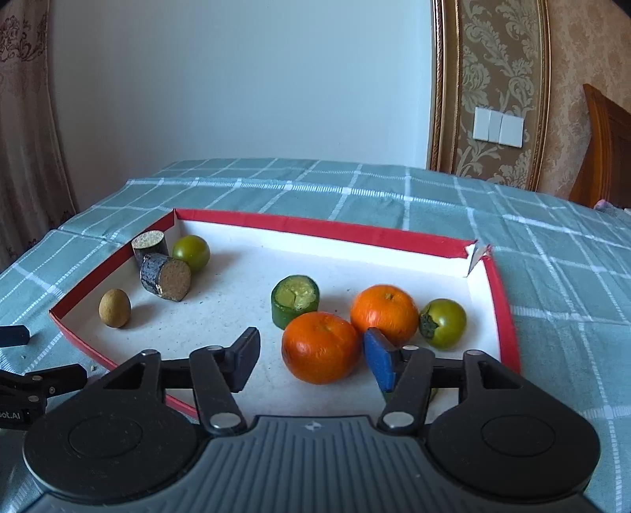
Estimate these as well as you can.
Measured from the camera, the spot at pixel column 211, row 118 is 28.3 inches away.
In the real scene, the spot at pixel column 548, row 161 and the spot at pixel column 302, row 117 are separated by 31.7 inches, point to point.
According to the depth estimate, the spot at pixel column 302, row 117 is 28.2 inches from the camera.
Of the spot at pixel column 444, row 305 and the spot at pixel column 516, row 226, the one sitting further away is the spot at pixel column 516, row 226.
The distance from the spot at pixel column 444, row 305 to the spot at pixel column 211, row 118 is 31.0 inches.
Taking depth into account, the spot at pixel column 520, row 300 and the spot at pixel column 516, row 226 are 6.7 inches apart.
